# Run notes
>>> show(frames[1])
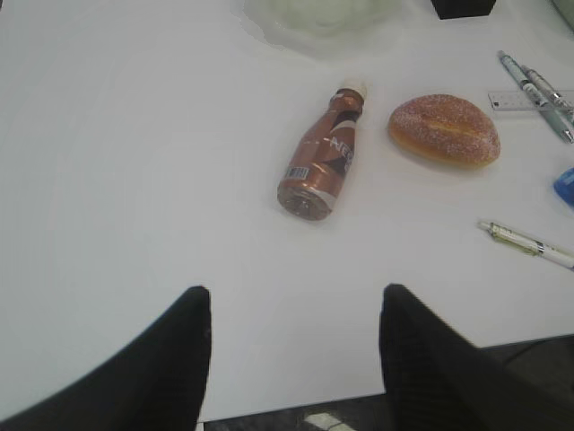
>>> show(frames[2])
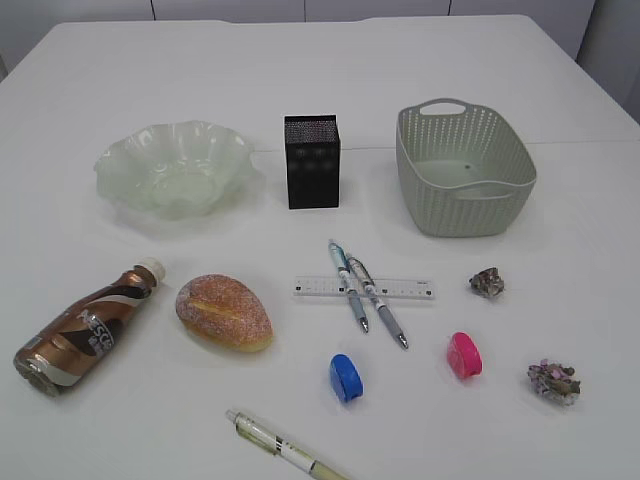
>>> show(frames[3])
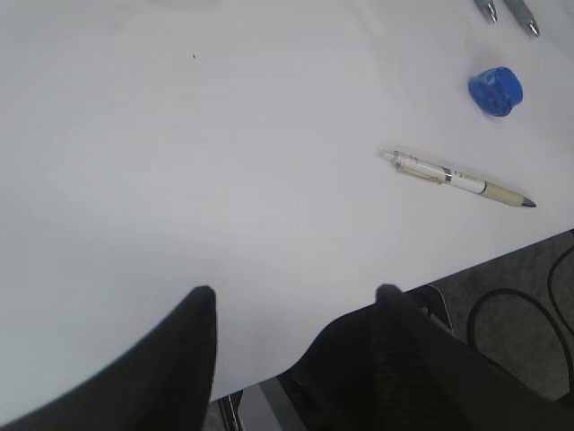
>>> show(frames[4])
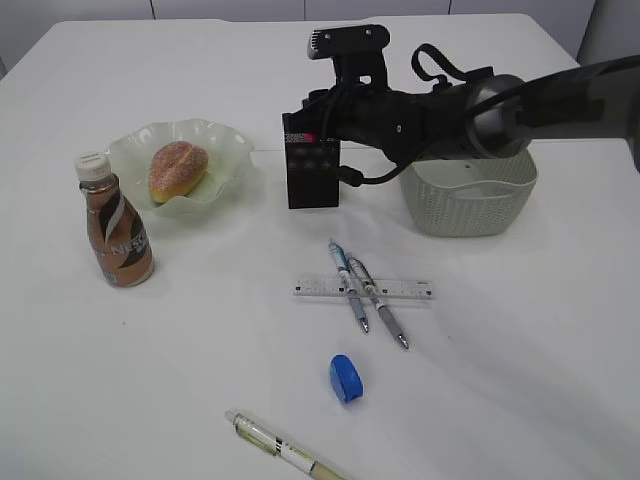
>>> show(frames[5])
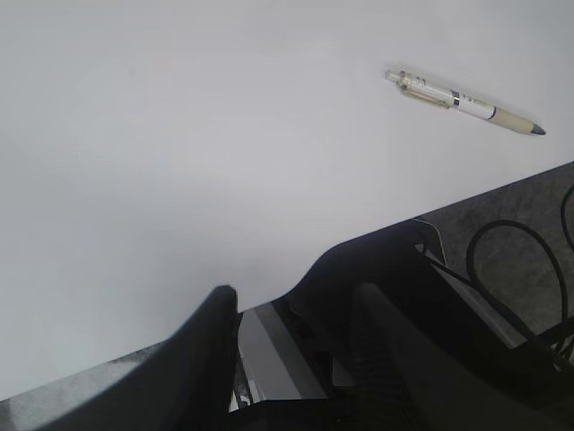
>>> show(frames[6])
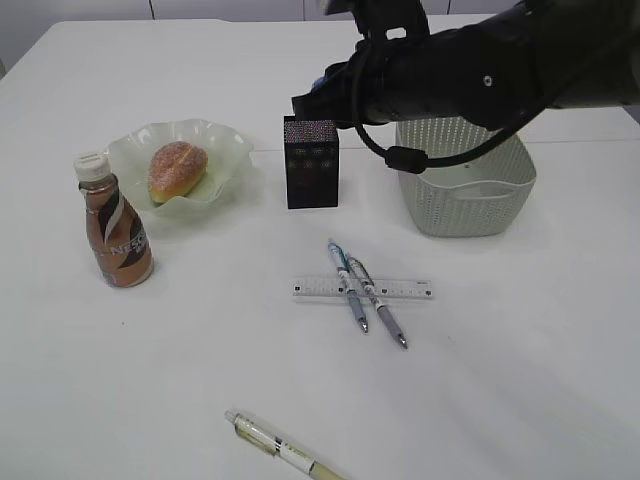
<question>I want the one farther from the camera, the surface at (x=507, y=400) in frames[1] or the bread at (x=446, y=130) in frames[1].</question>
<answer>The bread at (x=446, y=130) in frames[1]</answer>
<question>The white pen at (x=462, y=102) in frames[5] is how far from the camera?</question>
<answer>35.3 cm</answer>
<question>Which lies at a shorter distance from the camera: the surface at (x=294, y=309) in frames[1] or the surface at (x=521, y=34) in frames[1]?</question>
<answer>The surface at (x=294, y=309) in frames[1]</answer>
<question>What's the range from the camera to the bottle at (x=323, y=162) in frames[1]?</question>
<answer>41.7 cm</answer>
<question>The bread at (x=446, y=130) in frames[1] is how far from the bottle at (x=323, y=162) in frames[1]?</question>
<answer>13.1 cm</answer>
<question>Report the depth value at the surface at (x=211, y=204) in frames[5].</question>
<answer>31.8 cm</answer>
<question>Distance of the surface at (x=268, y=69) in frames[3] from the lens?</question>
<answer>35.3 cm</answer>
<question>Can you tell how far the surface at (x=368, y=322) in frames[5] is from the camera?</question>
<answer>10.1 cm</answer>
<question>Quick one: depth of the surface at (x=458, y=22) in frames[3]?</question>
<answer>39.4 cm</answer>
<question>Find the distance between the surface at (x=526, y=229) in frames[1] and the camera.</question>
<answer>45.6 cm</answer>
